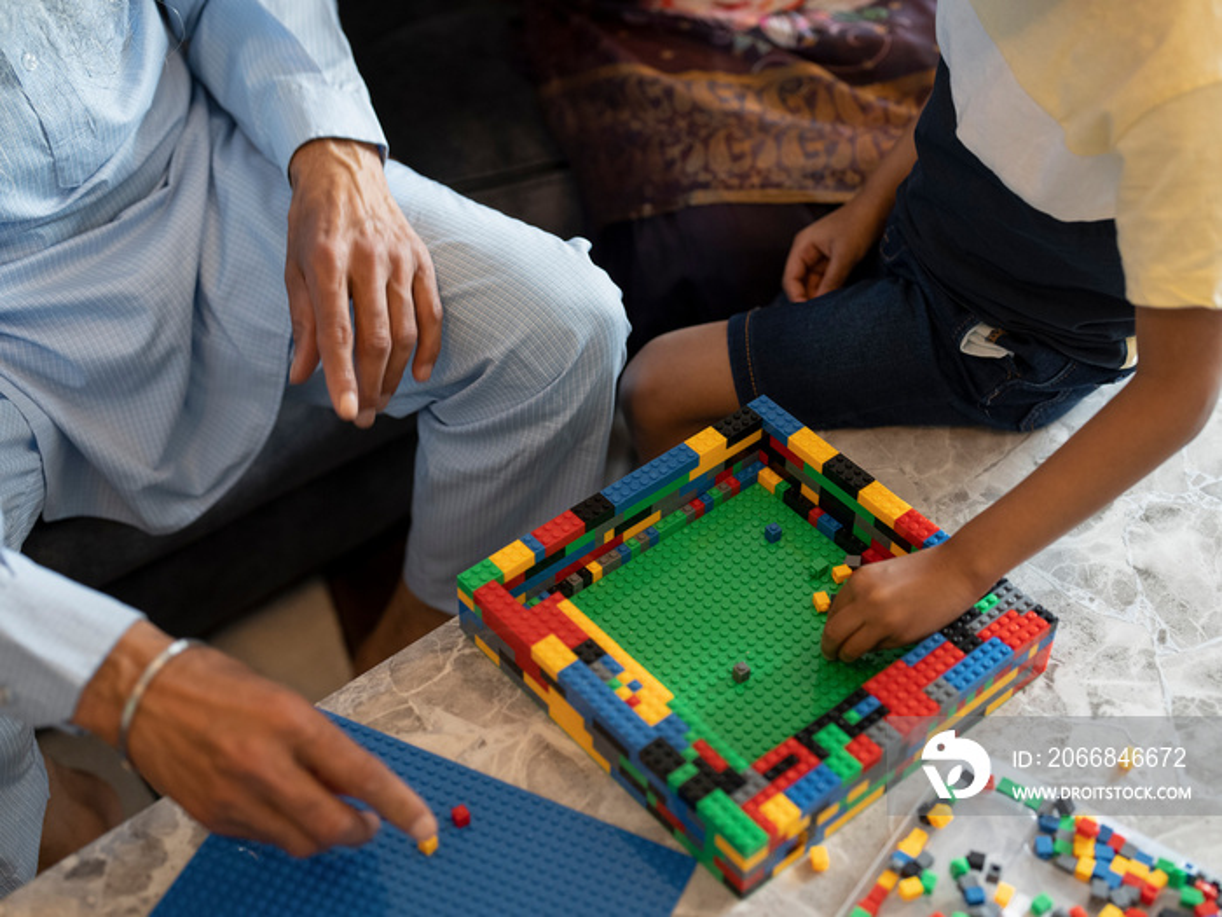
Q1. What depth does the camera see the green baseplate at x=716, y=608 at? [mm]
A1. 1086

Q2. What depth does the camera see the spot at x=746, y=142 at? [mm]
A2. 1463

Q3. What depth does the camera see the spot at x=1146, y=187 at? [mm]
A3. 953

Q4. What depth does the camera see the spot at x=1128, y=732 at? [mm]
A4. 1049

Q5. What depth does the camera see the spot at x=1072, y=110 at? [mm]
A5. 1003

